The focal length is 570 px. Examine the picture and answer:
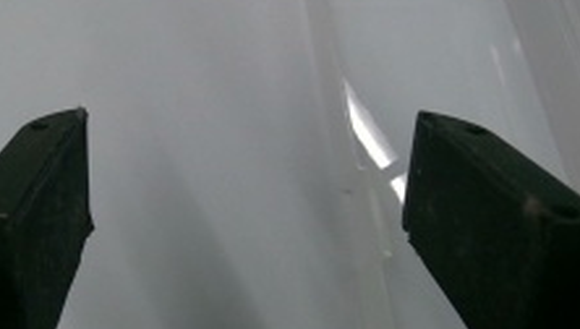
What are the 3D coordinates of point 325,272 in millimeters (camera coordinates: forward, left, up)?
(160, -9, -29)

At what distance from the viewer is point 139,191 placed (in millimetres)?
157

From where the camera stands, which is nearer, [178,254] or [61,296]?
[61,296]

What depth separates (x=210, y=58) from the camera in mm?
175

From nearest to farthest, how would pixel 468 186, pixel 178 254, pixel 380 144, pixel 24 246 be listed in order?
pixel 24 246 < pixel 468 186 < pixel 178 254 < pixel 380 144

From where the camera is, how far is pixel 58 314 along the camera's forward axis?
82 millimetres

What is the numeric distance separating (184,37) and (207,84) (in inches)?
0.72

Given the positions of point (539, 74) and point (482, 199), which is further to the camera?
point (539, 74)

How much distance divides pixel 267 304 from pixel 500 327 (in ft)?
0.263

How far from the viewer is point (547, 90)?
19.3cm

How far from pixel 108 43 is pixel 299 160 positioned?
69 millimetres

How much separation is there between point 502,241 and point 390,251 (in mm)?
85

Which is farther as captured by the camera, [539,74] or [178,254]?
[539,74]

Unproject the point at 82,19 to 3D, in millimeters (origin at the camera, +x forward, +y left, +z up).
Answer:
(171, 66, 46)

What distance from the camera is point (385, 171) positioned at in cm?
17.4

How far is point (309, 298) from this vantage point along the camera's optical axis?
15.7 centimetres

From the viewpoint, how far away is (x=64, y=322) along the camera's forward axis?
0.143m

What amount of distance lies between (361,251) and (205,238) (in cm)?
4.3

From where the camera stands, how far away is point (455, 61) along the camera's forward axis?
0.190 meters

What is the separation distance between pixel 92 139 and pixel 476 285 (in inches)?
4.41

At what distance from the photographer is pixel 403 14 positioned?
19.3 centimetres

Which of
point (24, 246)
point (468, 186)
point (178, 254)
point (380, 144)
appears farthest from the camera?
point (380, 144)

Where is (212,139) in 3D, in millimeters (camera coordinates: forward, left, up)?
(166, 23, 7)
